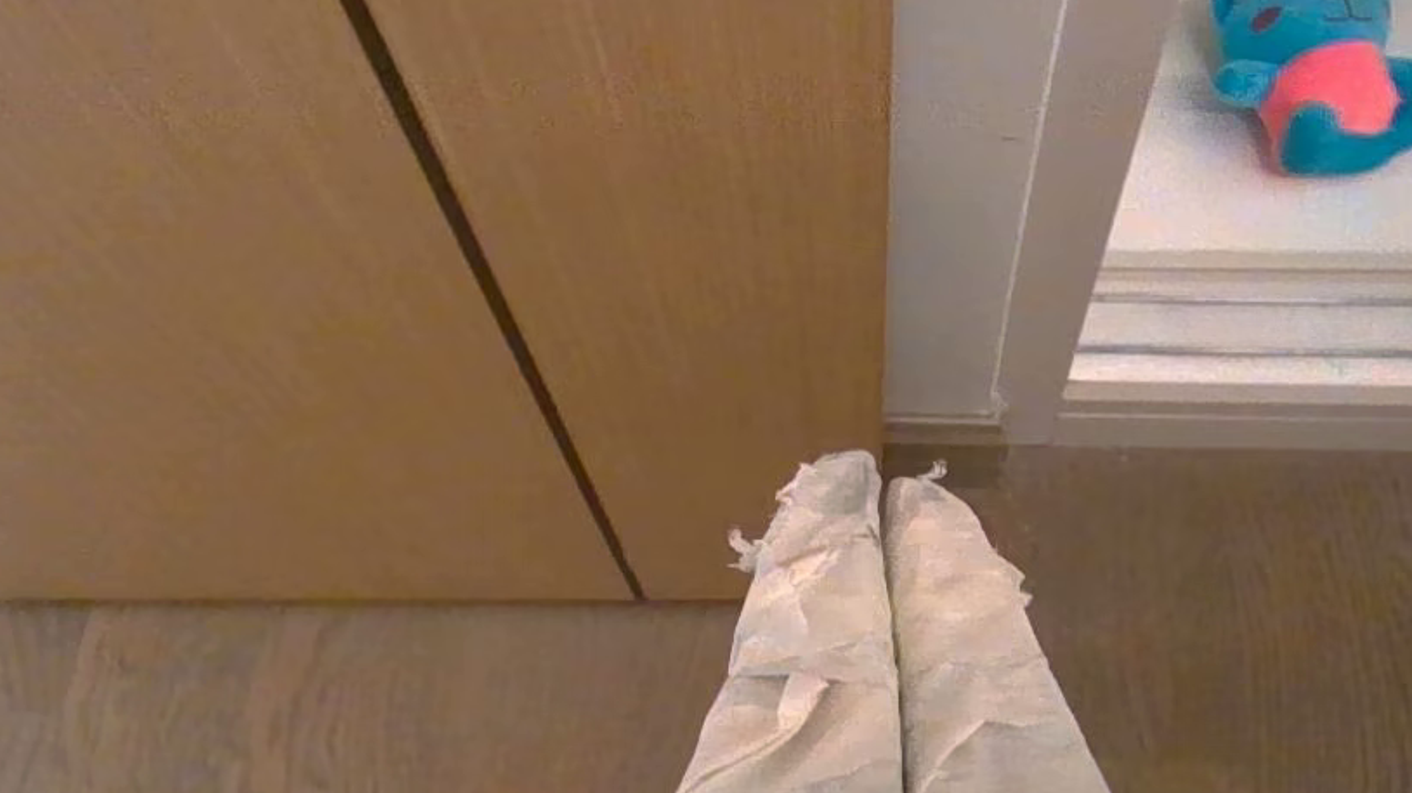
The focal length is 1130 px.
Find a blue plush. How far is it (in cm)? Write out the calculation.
Location: (1352, 103)
Edge pixels: (1245, 108), (1390, 19)
Apparent size = √((1390 - 1245)² + (108 - 19)²) = 170 px
Real size ≈ 11.1 cm
Depth = focal length × real size / apparent size = 1130 × 11.1 / 170 = 73.8 cm
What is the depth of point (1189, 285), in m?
0.775
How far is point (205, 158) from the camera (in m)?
0.391
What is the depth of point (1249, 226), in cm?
78.4
